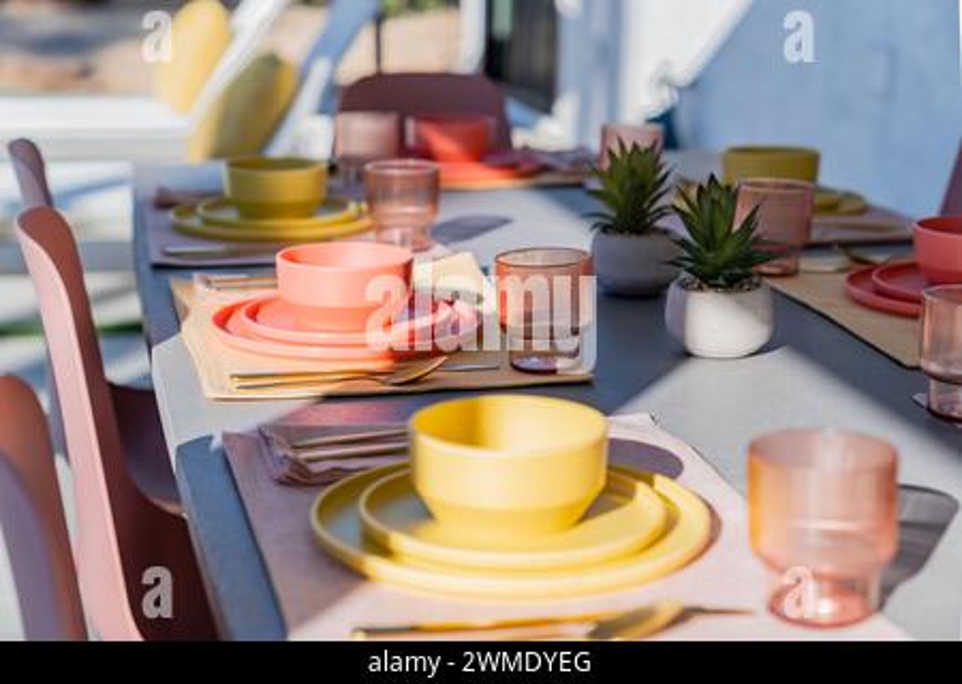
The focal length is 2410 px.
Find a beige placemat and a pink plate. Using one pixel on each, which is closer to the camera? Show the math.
Beige placemat: at (373, 601), depth ≈ 158.3 cm
Pink plate: at (343, 353), depth ≈ 218.1 cm
Compare the depths: 158.3 < 218.1
Closer to the camera: beige placemat
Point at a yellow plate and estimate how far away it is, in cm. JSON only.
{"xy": [511, 584], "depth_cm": 158.0}
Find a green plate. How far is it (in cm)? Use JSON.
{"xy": [238, 221], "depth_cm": 291.5}
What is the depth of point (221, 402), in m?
2.068
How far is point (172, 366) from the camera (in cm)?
221.0
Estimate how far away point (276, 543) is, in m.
1.683
